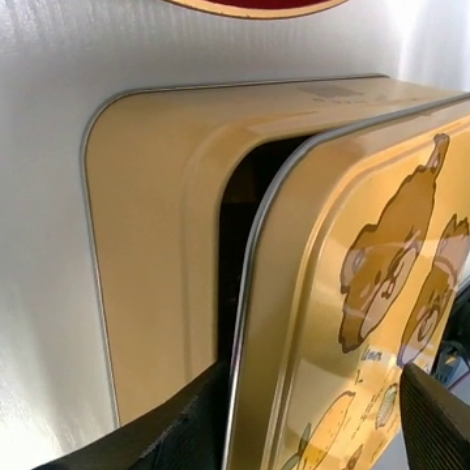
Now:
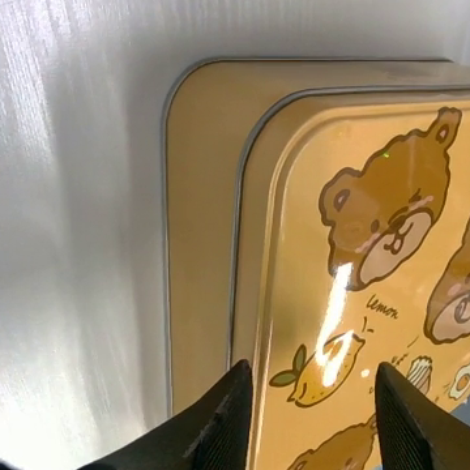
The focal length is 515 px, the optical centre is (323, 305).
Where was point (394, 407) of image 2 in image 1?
on the gripper
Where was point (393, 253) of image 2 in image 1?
moved
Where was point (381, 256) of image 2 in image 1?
moved
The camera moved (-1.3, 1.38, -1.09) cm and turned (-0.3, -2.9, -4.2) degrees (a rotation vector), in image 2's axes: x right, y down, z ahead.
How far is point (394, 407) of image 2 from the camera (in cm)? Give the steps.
Same point in image 1: it moves with the camera, so can't triangulate
Estimated depth ≈ 10.4 cm
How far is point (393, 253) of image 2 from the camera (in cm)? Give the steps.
Same point in image 1: it moved, so can't triangulate
Estimated depth ≈ 17.3 cm
